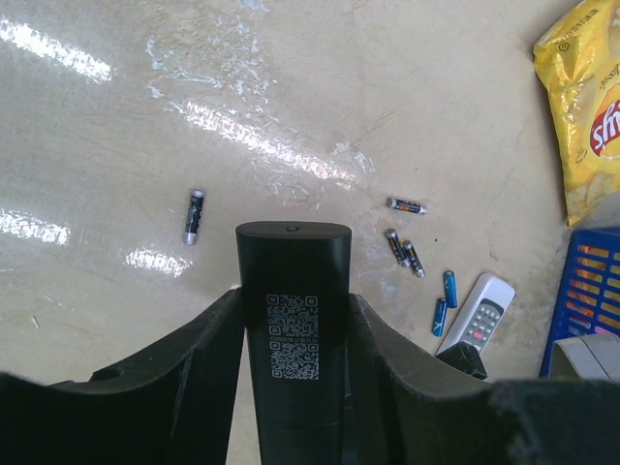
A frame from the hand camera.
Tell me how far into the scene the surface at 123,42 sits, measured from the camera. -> In this image, the depth of the surface at 123,42 is roughly 24.7 centimeters.
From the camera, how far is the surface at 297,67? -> The distance from the camera to the surface at 297,67 is 29.5 centimeters.
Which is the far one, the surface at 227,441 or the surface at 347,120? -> Depth comparison of the surface at 227,441 and the surface at 347,120: the farther is the surface at 347,120.
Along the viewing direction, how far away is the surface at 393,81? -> The surface at 393,81 sits 32.9 centimeters from the camera.
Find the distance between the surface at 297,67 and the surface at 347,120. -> Taking depth into account, the surface at 297,67 and the surface at 347,120 are 6.0 centimeters apart.
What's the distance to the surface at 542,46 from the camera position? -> Seen from the camera, the surface at 542,46 lies at a depth of 35.7 centimeters.
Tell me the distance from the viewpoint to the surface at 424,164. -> Along the camera's viewing axis, the surface at 424,164 is 36.4 centimeters out.
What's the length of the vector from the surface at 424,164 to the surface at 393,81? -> A straight line from the surface at 424,164 to the surface at 393,81 would be 8.3 centimeters long.
